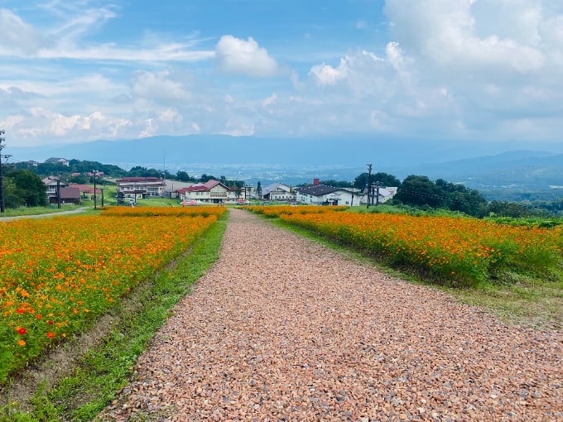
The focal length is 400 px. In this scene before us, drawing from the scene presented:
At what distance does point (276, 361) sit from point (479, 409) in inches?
96.4

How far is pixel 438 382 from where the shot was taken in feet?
15.7

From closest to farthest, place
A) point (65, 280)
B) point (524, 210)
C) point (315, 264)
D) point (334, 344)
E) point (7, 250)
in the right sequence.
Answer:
point (334, 344) → point (65, 280) → point (7, 250) → point (315, 264) → point (524, 210)

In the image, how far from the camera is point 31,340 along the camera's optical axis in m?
4.71

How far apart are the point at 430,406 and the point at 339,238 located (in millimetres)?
13491

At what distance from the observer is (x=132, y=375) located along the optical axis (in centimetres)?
510

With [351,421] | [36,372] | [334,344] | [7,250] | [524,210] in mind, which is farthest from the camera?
[524,210]

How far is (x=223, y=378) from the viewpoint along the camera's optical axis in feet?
16.3

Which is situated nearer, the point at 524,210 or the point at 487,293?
the point at 487,293

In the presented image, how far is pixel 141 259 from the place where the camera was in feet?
29.0

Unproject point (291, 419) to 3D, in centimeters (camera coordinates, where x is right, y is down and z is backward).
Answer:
(10, 215, -413)

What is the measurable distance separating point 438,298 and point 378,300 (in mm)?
1372

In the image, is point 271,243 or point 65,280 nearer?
point 65,280

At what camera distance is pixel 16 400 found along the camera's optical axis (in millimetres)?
4281

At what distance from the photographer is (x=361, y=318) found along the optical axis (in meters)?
7.17

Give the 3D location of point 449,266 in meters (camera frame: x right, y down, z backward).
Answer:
(4.08, 1.33, -9.71)

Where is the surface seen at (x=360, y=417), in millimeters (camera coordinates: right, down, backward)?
(815, 2130, -4133)

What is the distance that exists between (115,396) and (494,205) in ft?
186

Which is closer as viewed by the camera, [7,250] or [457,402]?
[457,402]

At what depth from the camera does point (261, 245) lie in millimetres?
16797

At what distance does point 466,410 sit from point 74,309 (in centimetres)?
501

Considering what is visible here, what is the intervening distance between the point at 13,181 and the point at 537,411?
242ft

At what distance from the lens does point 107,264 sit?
8.16 m
